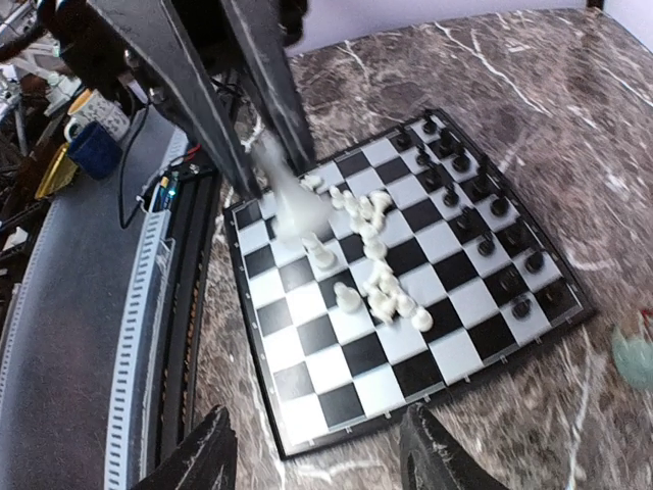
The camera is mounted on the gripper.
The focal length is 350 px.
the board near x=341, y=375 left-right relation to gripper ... right
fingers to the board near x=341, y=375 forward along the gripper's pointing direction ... 132 mm
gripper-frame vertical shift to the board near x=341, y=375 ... 119 mm down
